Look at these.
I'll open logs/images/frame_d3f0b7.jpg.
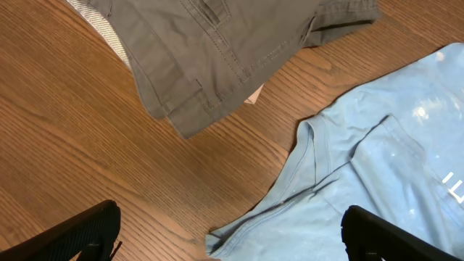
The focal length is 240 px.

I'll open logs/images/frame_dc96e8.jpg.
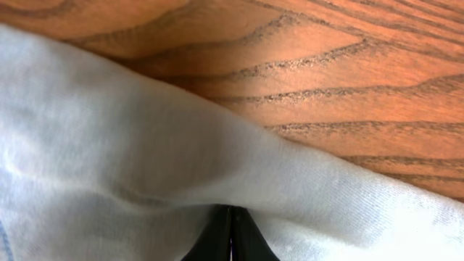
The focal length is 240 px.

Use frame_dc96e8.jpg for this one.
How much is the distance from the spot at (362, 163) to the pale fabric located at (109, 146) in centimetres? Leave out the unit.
10.1
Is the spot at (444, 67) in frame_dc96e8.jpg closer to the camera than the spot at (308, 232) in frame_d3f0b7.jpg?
Yes.
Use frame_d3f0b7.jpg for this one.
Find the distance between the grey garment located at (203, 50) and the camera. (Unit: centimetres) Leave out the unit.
24.1
